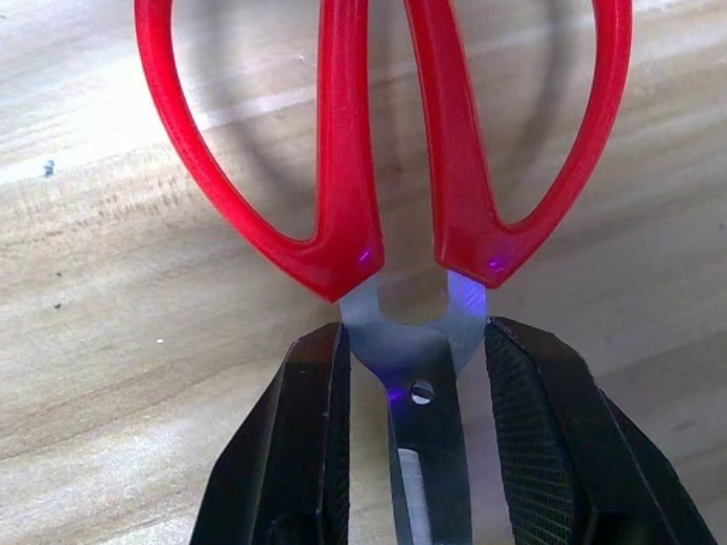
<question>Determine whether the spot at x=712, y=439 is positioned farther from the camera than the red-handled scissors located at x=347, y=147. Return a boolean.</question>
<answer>true</answer>
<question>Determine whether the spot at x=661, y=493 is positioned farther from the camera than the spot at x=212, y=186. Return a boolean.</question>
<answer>false</answer>
